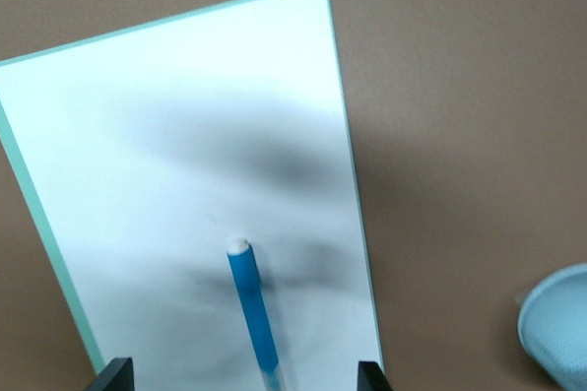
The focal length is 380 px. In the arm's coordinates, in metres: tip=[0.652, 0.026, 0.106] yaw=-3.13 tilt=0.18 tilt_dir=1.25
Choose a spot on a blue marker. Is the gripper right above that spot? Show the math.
Blue marker: pixel (242, 261)
Where the gripper would land: (266, 274)
Gap right in the picture ~ -0.014 m
Gap up in the picture ~ 0.014 m
Picture right, in the arm's axes = (cos(yaw), sin(yaw)) = (cos(-3.13), sin(-3.13)) = (-1.000, -0.012)
Picture up, in the arm's axes = (-sin(yaw), cos(yaw)) = (0.012, -1.000)
Move = gap right * picture right + gap up * picture up = -0.014 * (-1.000, -0.012) + 0.014 * (0.012, -1.000) = (0.014, -0.014) m
New position = tip + move = (0.652, 0.026) + (0.014, -0.014) = (0.666, 0.012) m
Distance to move = sqrt(0.014**2 + (-0.014)**2) = 0.01980 m
Lined up (within 0.02 m)? 0.01980 < 0.02, so yes
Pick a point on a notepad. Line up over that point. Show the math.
Notepad: pixel (165, 140)
Where the gripper would land: (266, 274)
Gap right in the picture ~ -0.062 m
Gap up in the picture ~ 0.092 m
Picture right, in the arm's axes = (cos(yaw), sin(yaw)) = (cos(-3.13), sin(-3.13)) = (-1.000, -0.012)
Picture up, in the arm's axes = (-sin(yaw), cos(yaw)) = (0.012, -1.000)
Move = gap right * picture right + gap up * picture up = -0.062 * (-1.000, -0.012) + 0.092 * (0.012, -1.000) = (0.063, -0.091) m
New position = tip + move = (0.652, 0.026) + (0.063, -0.091) = (0.715, -0.065) m
Distance to move = sqrt(0.063**2 + (-0.091)**2) = 0.111 m
Lined up before the move (within 0.02 m)? 0.111 >= 0.02, so no
